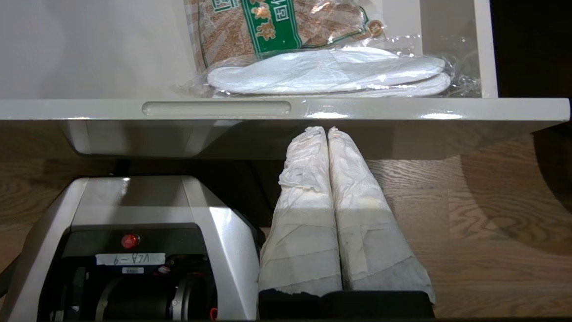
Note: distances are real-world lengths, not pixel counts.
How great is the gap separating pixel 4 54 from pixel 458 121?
2.177ft

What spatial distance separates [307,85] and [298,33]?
155 mm

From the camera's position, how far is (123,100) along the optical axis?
273 mm

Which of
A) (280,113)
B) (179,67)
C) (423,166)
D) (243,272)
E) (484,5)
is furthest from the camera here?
(423,166)

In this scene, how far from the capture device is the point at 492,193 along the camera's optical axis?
0.80 metres

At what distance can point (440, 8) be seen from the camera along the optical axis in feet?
1.32

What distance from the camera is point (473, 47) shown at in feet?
1.05

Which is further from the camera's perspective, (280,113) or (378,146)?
(378,146)

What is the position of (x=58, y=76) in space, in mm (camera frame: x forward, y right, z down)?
(508, -357, -134)

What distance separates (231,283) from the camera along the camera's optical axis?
569mm

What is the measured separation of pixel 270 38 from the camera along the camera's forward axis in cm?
44.0

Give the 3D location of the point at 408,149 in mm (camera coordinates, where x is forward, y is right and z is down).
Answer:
(362, 143, -12)

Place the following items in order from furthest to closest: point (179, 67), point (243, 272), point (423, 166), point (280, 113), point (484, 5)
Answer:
point (423, 166) > point (243, 272) > point (179, 67) > point (484, 5) > point (280, 113)

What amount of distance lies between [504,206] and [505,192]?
3.5 centimetres

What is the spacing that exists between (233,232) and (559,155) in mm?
869

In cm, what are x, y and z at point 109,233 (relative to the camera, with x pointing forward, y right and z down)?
(61.3, -33.4, 13.7)

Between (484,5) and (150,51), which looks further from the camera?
(150,51)

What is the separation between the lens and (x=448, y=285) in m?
0.77

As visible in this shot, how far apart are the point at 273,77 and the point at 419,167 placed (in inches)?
24.29

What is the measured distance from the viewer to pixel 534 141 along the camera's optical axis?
2.679 feet

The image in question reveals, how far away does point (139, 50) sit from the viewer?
0.51 metres

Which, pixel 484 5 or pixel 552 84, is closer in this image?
pixel 484 5

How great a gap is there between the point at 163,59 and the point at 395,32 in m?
0.36
